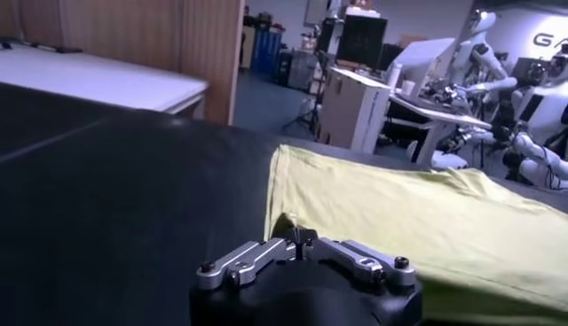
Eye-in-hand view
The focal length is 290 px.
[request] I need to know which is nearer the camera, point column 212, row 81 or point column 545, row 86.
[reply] Point column 212, row 81.
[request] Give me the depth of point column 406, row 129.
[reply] 398.4 cm.
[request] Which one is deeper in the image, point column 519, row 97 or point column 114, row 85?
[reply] Point column 519, row 97.
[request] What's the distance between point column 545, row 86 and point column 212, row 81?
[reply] 202.1 cm.
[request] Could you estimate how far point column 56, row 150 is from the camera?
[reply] 42.4 cm.
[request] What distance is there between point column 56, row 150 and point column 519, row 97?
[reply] 248.1 cm.
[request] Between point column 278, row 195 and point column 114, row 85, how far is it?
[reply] 70.3 cm.
